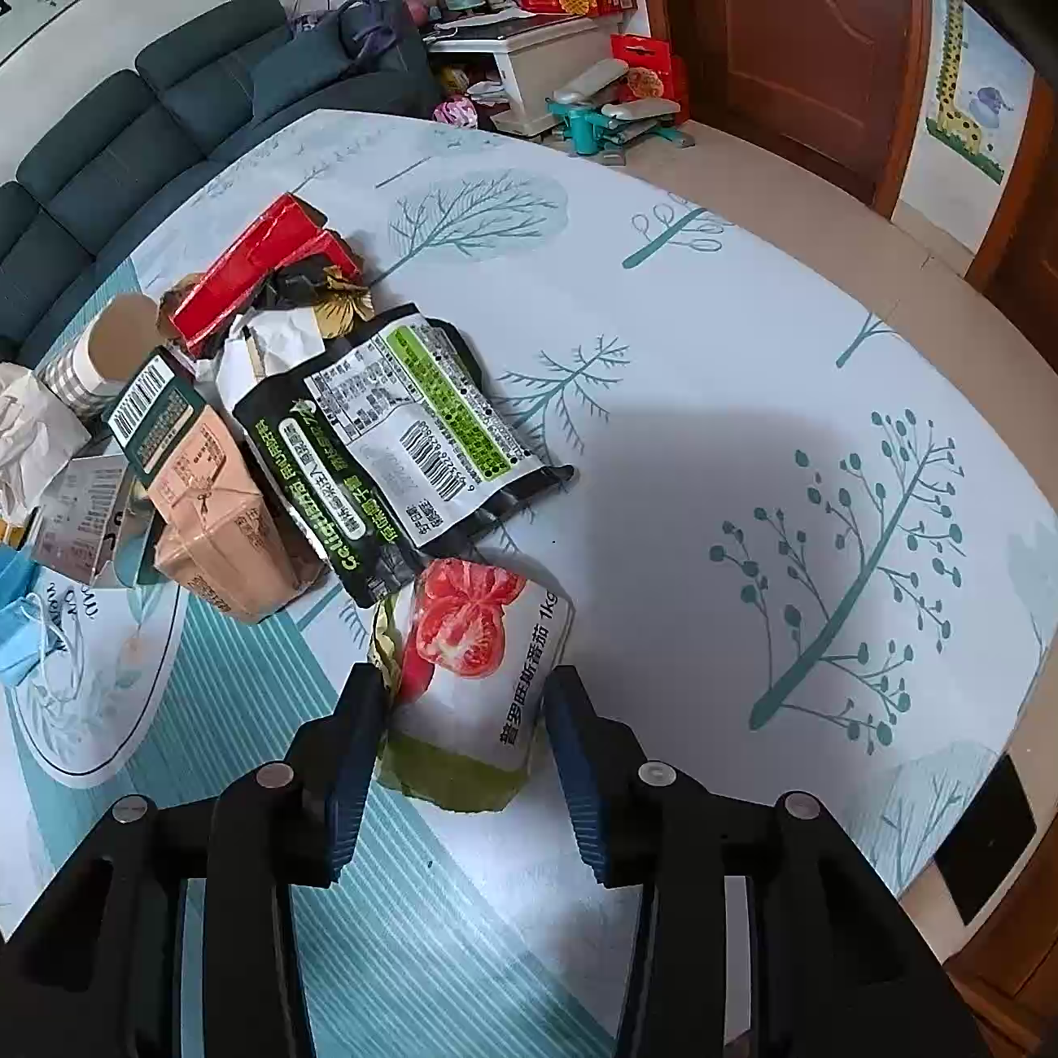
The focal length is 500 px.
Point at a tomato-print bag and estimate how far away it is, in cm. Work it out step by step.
Position in the image: (483, 652)
Edges: (423, 799), (490, 566)
Size in pixels = √((490 − 423)² + (799 − 566)²) = 242 px
True size ≈ 5.8 cm
Distance = focal length × true size / size in pixels = 500 × 5.8 / 242 = 12.0 cm
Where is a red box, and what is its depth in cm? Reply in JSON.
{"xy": [263, 261], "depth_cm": 16.7}
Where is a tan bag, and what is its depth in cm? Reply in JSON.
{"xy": [222, 522], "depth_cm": 12.7}
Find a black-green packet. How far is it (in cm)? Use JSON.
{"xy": [409, 440], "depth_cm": 13.8}
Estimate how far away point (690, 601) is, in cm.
12.7
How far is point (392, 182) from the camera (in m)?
0.234
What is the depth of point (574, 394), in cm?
15.6
